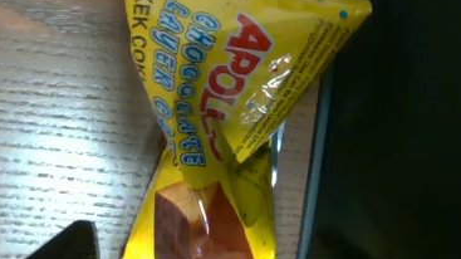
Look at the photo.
The left-right offset of the packet with respect to the end effector is 0.008 meters right.
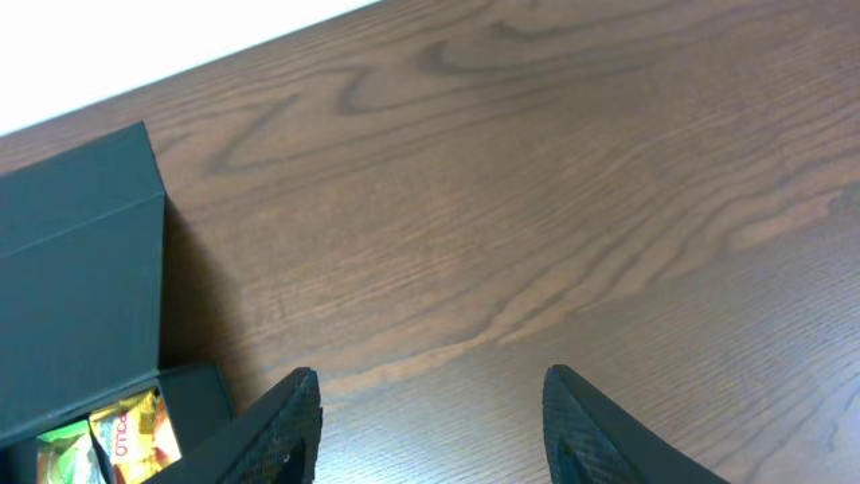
The left-right offset of the yellow Le-mond packet at (121,422) with respect to the end effector is 0.246 meters left.
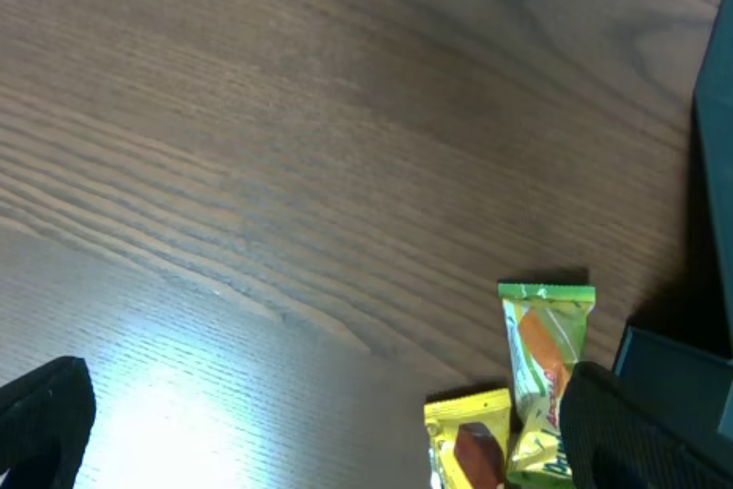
The left-right offset of the packet at (465,420) with respect to the end effector is 0.088 meters right.
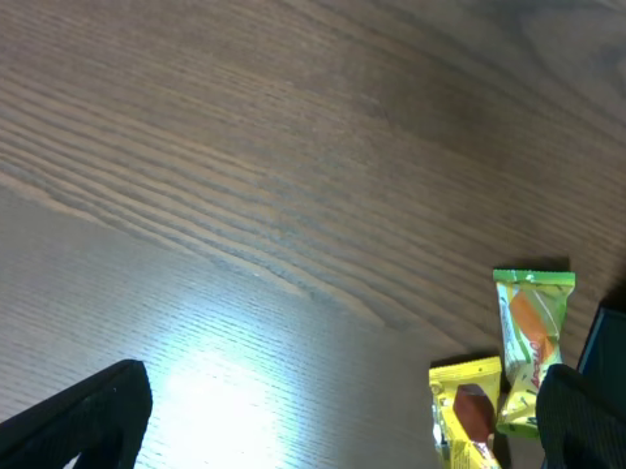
The left-right offset of the packet at (534,292) with respect to the end effector is 0.141 meters right.
